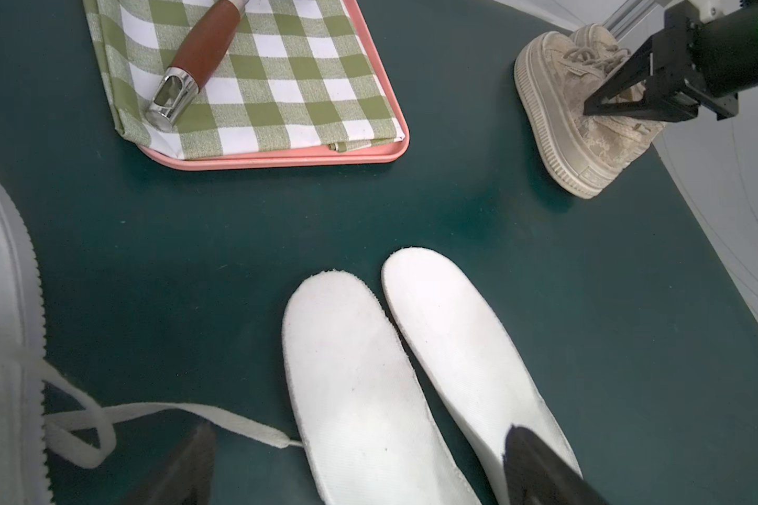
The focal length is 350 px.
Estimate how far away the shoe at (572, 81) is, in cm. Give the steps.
Physical size ~ 19.0 cm
Opposite edges: (547, 32), (619, 173)
Size in pixels = sqrt((619 - 547)**2 + (173 - 32)**2) = 158 px
Distance = focal length * physical size / size in pixels = 350 * 19.0 / 158 = 42.1 cm
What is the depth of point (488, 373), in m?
0.242
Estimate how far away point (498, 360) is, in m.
0.250
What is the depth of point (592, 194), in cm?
40.6
